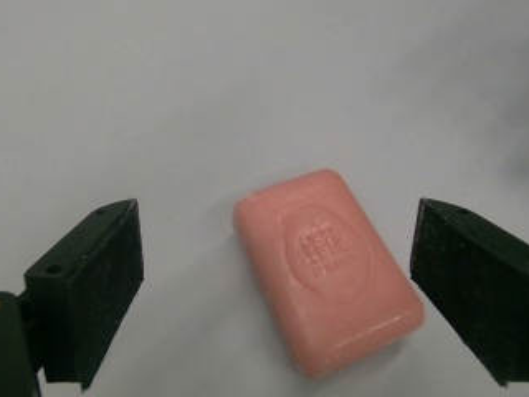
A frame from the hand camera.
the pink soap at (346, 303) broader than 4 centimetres yep
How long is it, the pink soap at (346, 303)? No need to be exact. Best guess, 7 centimetres.
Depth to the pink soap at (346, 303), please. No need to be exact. Roughly 13 centimetres from the viewpoint.
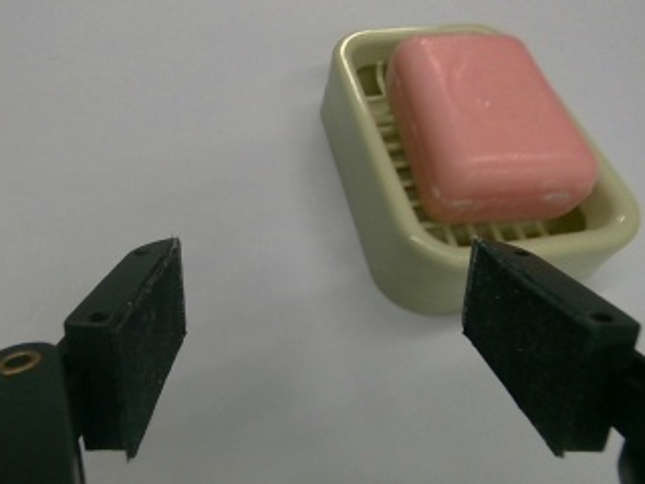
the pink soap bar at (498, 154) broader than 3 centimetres yep
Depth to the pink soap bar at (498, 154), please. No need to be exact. Roughly 14 centimetres from the viewpoint.
